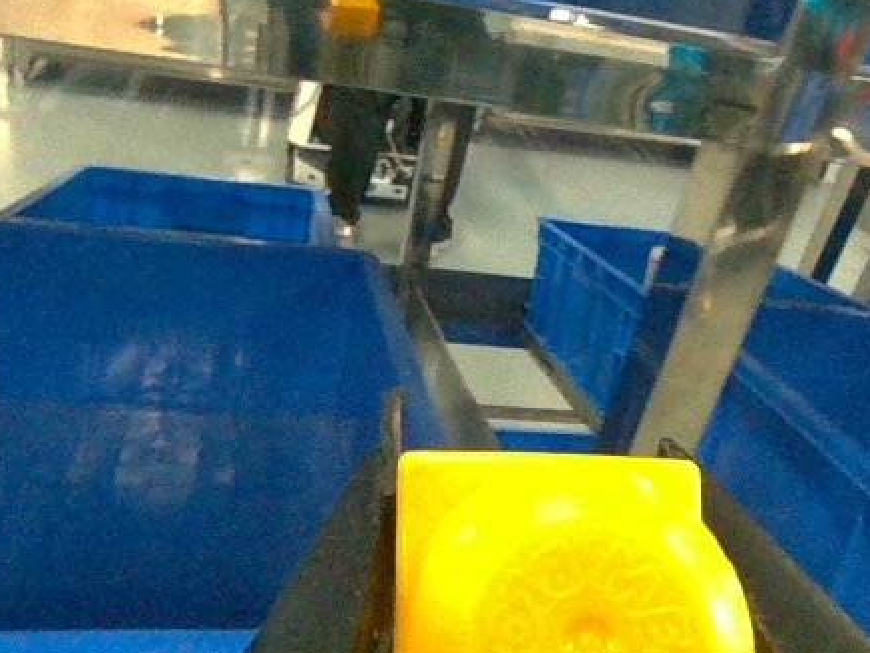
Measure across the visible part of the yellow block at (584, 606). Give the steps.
Real size ≈ 2.8 cm
Endpoints: (396, 606), (748, 606)
Size in pixels = 748 - 396 = 352 px
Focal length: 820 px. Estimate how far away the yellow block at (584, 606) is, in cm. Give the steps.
Distance = focal length * real size / size in pixels = 820 * 2.8 / 352 = 6.5 cm
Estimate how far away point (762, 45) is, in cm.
35.5
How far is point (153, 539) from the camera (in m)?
0.596
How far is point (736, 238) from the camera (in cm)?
37.9
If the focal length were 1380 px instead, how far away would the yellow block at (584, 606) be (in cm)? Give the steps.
Distance = focal length * real size / size in pixels = 1380 * 2.8 / 352 = 11.0 cm
